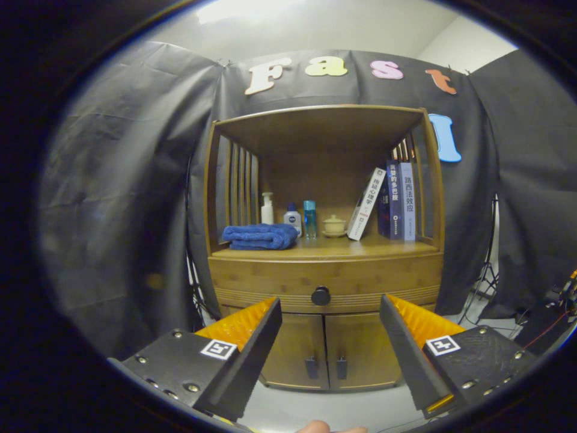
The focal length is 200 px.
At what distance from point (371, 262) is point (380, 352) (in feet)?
0.955

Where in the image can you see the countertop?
(362, 246)

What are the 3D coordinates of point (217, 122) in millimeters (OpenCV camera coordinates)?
(-207, -288, 454)

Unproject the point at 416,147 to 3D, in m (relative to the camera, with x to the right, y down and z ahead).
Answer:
(0.337, -0.227, 0.427)

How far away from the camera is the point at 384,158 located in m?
0.679

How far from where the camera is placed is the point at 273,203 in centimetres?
78.0

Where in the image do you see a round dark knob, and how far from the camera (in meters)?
(321, 295), 0.342 meters

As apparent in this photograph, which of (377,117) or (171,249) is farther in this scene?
(171,249)

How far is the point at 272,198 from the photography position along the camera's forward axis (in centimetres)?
72.0

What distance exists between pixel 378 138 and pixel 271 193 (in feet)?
1.414

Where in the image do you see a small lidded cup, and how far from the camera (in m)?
[333, 227], 0.619 m

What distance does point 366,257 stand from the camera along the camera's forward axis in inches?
14.33

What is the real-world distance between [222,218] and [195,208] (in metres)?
0.138

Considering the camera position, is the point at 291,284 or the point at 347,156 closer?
the point at 291,284

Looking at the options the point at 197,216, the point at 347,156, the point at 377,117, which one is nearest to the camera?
the point at 377,117

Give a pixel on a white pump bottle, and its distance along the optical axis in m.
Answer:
(267, 209), 0.706 m

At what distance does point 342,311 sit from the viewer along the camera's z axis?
1.181 ft

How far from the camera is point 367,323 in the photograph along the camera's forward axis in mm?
345

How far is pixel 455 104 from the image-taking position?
0.605 metres

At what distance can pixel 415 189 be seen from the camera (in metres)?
0.459

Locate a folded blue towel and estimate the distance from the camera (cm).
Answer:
[260, 236], 47.2 cm

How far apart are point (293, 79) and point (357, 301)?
3.669 ft
